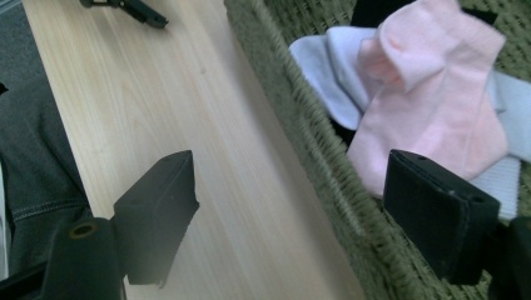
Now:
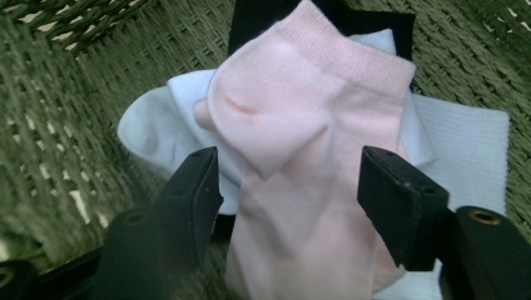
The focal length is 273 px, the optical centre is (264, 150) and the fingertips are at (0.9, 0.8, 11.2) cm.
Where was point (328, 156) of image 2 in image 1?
[439, 90]
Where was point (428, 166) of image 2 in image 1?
[499, 114]
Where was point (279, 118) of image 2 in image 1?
[416, 57]
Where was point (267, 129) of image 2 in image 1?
[408, 62]
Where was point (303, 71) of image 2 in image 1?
[434, 31]
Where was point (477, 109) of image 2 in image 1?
out of view
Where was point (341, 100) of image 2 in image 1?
[453, 55]
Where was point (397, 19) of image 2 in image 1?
[486, 16]
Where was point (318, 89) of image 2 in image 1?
[441, 44]
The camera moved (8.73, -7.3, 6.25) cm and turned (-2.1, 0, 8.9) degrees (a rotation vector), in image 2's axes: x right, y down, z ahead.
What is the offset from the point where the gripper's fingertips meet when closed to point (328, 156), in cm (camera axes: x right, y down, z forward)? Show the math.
Match in image 1: (439, 90)
Lens distortion: small
Corrected for the turn = (439, 90) rotated by (2.1, 0, -8.9) degrees = (429, 53)
Parallax in y = 53 - 156 = -103 px
Pixels from centre = 53 - 150 = -97 px
Depth = (focal length * move down - pixels from centre * move ahead) / parallax = (273 * (-7.3) - (-97) * 6.25) / (-103) = (-1992.9 - (-606.25)) / (-103) = -1386.65 / (-103) = 13.5 cm
Right of the camera = (x - centre x) * depth / focal length = (328 - 264) * 13.5 / 273 = 3.2 cm
Down from the camera = (y - centre y) * depth / focal length = (156 - 150) * 13.5 / 273 = 0.3 cm
From the fingertips = (right, down, depth) - fingertips = (3.2, 0.3, 13.5) - (0.9, 0.8, 11.2) = (2.3, -0.5, 2.3) cm
Is that point where the fingertips would close? no
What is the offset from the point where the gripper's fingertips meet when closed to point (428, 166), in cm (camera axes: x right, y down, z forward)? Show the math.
Match in image 1: (499, 114)
Lens distortion: small
Corrected for the turn = (499, 114) rotated by (2.1, 0, -8.9) degrees = (492, 67)
Parallax in y = 67 - 166 = -99 px
Pixels from centre = 67 - 150 = -83 px
Depth = (focal length * move down - pixels from centre * move ahead) / parallax = (273 * (-7.3) - (-83) * 6.25) / (-99) = (-1992.9 - (-518.75)) / (-99) = -1474.15 / (-99) = 14.9 cm
Right of the camera = (x - centre x) * depth / focal length = (428 - 264) * 14.9 / 273 = 9.0 cm
Down from the camera = (y - centre y) * depth / focal length = (166 - 150) * 14.9 / 273 = 0.9 cm
From the fingertips = (right, down, depth) - fingertips = (9.0, 0.9, 14.9) - (0.9, 0.8, 11.2) = (8.1, 0.1, 3.7) cm
Is that point where the fingertips would close? no
